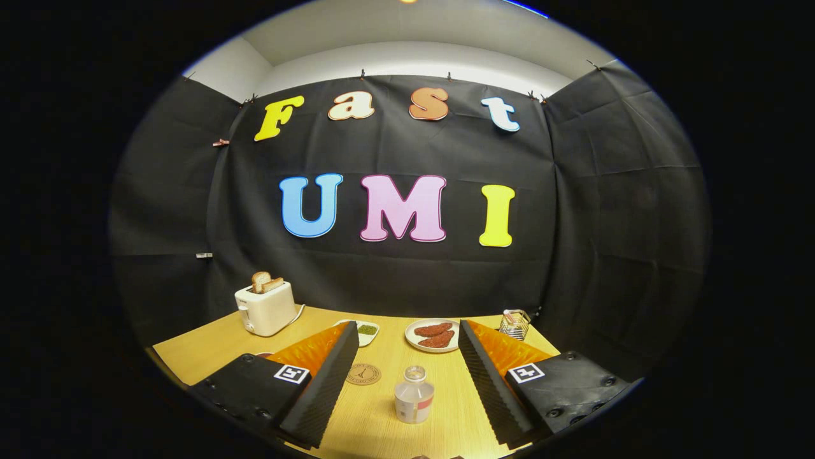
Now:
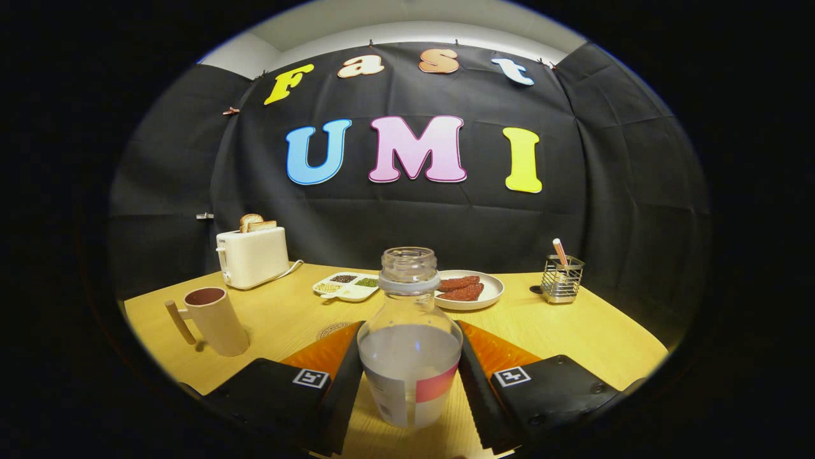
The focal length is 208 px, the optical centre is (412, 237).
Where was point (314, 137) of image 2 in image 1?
[307, 189]
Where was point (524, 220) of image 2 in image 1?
[494, 270]
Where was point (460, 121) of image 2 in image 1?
[443, 181]
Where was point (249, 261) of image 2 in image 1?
[268, 316]
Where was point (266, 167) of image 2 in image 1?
[261, 212]
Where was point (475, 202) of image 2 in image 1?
[452, 257]
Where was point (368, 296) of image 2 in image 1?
[369, 342]
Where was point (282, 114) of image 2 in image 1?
[274, 157]
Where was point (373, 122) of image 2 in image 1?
[363, 180]
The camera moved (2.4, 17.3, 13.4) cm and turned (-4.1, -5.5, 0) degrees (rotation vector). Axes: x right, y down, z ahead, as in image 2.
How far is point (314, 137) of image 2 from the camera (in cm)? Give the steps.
In image 1: (307, 189)
Lens distortion: too large to triangulate
Depth by eye ≈ 70.3 cm
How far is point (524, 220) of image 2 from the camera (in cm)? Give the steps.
In image 1: (494, 270)
Lens distortion: too large to triangulate
Depth by eye ≈ 68.2 cm
